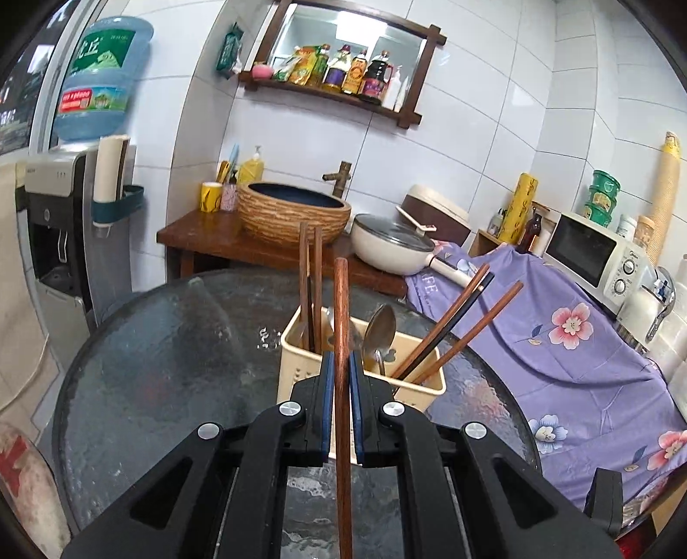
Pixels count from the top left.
Query: which of the cream utensil caddy at pixel [300, 371] and the single wooden chopstick at pixel [341, 345] does the camera see from farther away
Result: cream utensil caddy
Query: Which of the spot at [208, 296] or the spot at [516, 107] is the shorter distance from the camera?
Result: spot at [208, 296]
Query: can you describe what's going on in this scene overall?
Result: a black two-finger gripper is reaching over a dark round table in a white-tiled room, with a brown stick lined up between its fingers. there's a cream container of chopsticks and a spoon on the table. around it are a water dispenser, a basin on a wooden counter, a mirror with bottles on its ledge, and a microwave on a floral cloth.
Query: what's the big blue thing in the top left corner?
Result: it's a large water bottle sitting on top of a dispenser.
Query: How far is the spot at [147, 148] from me, looking through this camera, in mm? Digits only.
Result: 578
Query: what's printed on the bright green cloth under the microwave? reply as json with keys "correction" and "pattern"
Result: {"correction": "the cloth is purple, not bright green", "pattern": "flowers"}
Query: i need the depth for the point at pixel [380, 329]
(in mm) Digits only.
Result: 233
